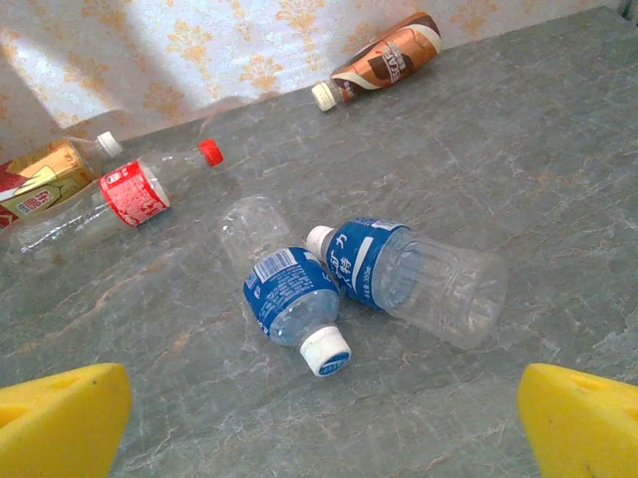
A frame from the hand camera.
Would the blue-labelled bottle located at column 442, row 288 fit inside a box that only just holds the white cap located at column 326, row 353? Answer: no
Is the arm more likely to bump nearby things while moving the blue-labelled bottle located at column 442, row 288 than while moving the white cap located at column 326, row 353? Answer: yes
Would cropping away the left half of this picture keep the blue-labelled bottle located at column 442, row 288 in view? Answer: yes
Suppose a robot labels objects in order along a horizontal pass, and the blue-labelled bottle located at column 442, row 288 gets a later label than the red cap located at column 209, row 148. Did it start at the right or left? Answer: left
An arm moving in from the image's right side grabs the first object it reaches horizontally. Which is it, the red cap located at column 209, row 148 or the white cap located at column 326, row 353? Answer: the white cap
Would a camera move just long enough to touch the red cap located at column 209, row 148 be too short to touch the white cap located at column 326, row 353? Answer: no
